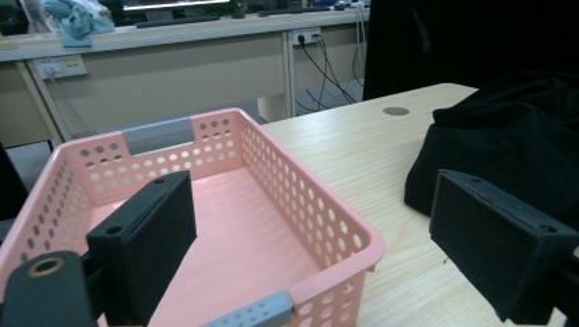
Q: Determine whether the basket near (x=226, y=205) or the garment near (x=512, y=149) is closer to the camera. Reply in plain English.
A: Should be the garment.
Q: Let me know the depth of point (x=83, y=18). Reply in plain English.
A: About 50 in.
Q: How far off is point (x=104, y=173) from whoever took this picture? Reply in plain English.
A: It's roughly 14 in from the lens.
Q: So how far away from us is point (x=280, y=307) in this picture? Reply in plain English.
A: Roughly 5 in from the viewpoint.
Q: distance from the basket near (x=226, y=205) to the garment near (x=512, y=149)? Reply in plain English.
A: My estimate is 11 in.
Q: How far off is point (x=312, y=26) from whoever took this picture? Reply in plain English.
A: Estimated at 65 in.
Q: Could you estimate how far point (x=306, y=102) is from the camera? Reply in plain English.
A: It's 88 in away.
